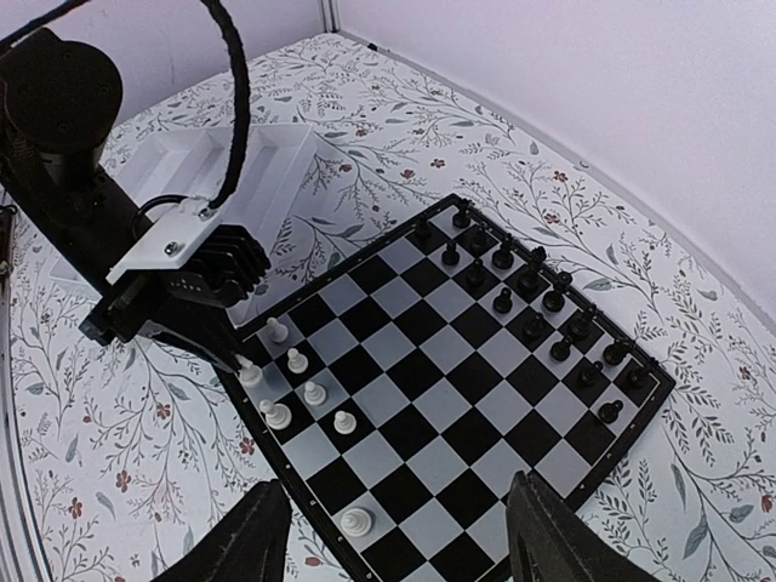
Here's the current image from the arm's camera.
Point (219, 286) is 17 centimeters above the table.
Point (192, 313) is 11 centimeters above the table.
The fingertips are 20 centimeters off the table.
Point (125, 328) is 14 centimeters above the table.
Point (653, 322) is 0 centimeters above the table.
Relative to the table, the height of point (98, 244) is 17 centimeters.
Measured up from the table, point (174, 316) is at 12 centimeters.
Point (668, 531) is 0 centimeters above the table.
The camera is 30 centimeters above the table.
